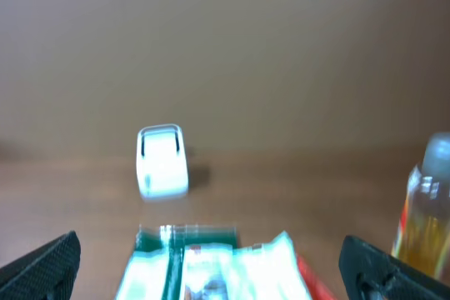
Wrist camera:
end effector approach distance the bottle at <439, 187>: 12 cm.
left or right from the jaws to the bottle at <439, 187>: Right.
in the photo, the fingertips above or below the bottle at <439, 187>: Below.
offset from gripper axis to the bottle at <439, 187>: Right by 19 cm, down by 5 cm.
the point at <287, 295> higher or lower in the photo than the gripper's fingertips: Lower.
